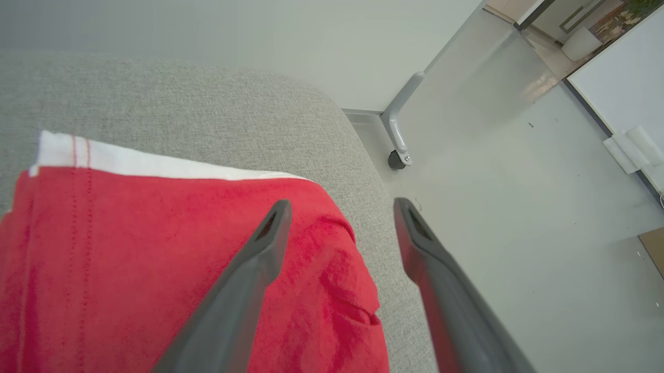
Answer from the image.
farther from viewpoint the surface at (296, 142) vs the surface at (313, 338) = surface at (296, 142)
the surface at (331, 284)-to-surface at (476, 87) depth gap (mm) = 1334
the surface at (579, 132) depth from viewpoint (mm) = 1957
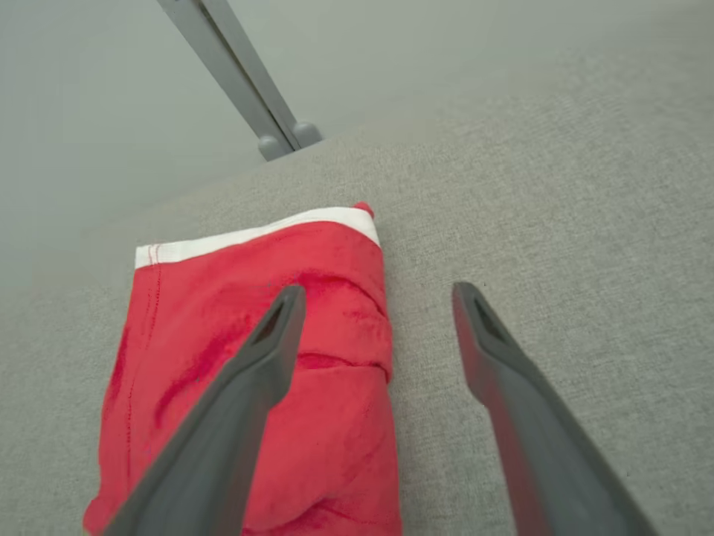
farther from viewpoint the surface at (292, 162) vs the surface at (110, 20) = surface at (110, 20)
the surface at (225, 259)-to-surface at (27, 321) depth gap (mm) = 137
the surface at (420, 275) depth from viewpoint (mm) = 215
